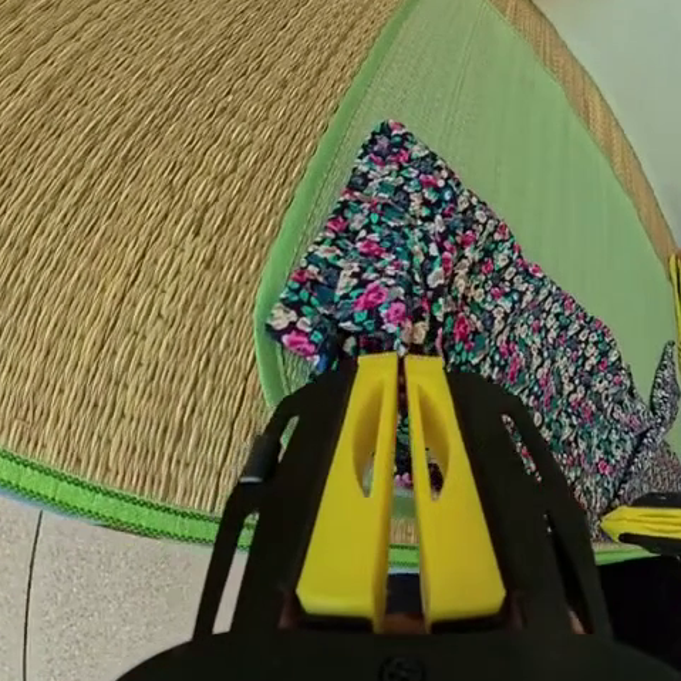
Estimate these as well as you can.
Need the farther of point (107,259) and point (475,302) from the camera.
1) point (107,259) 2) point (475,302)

2) point (475,302)

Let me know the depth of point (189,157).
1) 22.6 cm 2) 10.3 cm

1) 22.6 cm

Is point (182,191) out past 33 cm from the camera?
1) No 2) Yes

1) No

